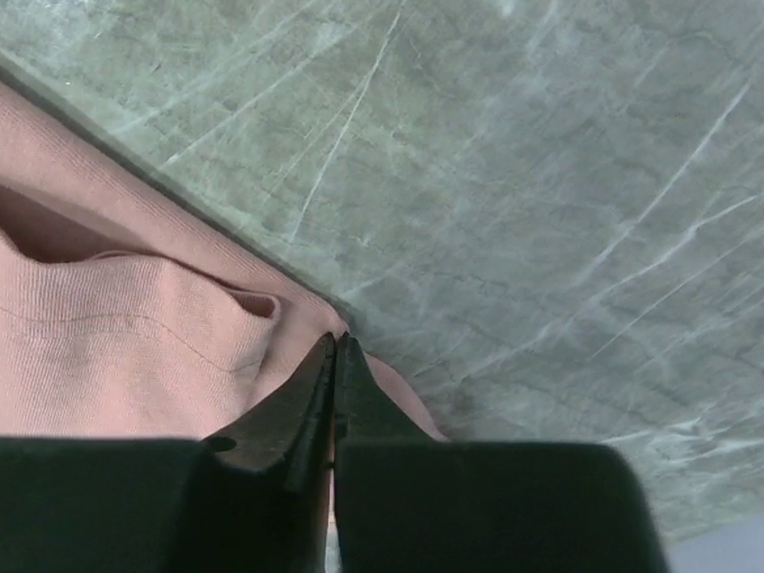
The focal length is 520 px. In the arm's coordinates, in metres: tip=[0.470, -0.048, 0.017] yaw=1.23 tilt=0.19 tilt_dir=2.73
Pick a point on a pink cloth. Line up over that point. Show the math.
Pink cloth: at (90, 312)
Going straight down, the gripper lands at: (337, 342)
Gap right in the image ~ -0.060 m
Gap up in the image ~ 0.024 m
Image right, in the arm's axes = (cos(yaw), sin(yaw)) = (cos(1.23), sin(1.23)) = (0.334, 0.942)
Image up, in the arm's axes = (-sin(yaw), cos(yaw)) = (-0.942, 0.334)
Move = gap right * image right + gap up * image up = -0.060 * (0.334, 0.942) + 0.024 * (-0.942, 0.334) = (-0.043, -0.049) m
Goal = tip + move = (0.470, -0.048) + (-0.043, -0.049) = (0.427, -0.097) m
Length of the move = sqrt((-0.043)**2 + (-0.049)**2) = 0.065 m
Lined up to begin with (within 0.02 m)? 0.065 >= 0.02, so no
